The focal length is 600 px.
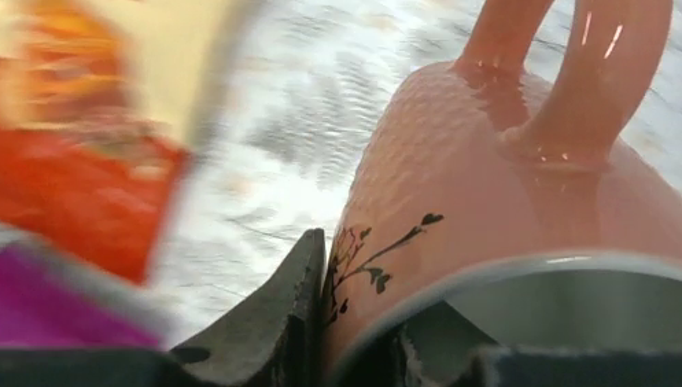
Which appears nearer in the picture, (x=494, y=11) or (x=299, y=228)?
(x=494, y=11)

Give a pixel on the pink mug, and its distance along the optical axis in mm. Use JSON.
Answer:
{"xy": [531, 207], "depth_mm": 90}

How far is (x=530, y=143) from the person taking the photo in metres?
0.100

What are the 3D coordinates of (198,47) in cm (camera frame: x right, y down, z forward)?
(-8.9, -9.2, 37.1)

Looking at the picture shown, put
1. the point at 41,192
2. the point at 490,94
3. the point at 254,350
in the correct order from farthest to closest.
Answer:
1. the point at 41,192
2. the point at 490,94
3. the point at 254,350

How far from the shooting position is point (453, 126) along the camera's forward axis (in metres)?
0.120

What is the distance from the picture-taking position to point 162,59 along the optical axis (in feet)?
1.226

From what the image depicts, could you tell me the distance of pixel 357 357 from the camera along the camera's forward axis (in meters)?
0.095

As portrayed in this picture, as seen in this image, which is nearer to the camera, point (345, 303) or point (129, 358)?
point (129, 358)

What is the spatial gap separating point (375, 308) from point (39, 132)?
1.189ft

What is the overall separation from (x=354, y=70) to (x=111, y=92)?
0.156m

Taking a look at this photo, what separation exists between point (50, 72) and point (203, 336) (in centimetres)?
35.4

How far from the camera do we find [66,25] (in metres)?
0.376

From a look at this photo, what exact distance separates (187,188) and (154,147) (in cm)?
3.7

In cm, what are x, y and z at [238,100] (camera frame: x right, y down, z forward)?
(-6.8, -6.1, 39.2)

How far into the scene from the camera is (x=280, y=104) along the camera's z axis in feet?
1.271

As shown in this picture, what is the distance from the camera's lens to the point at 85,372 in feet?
0.111

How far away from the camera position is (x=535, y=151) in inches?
3.93
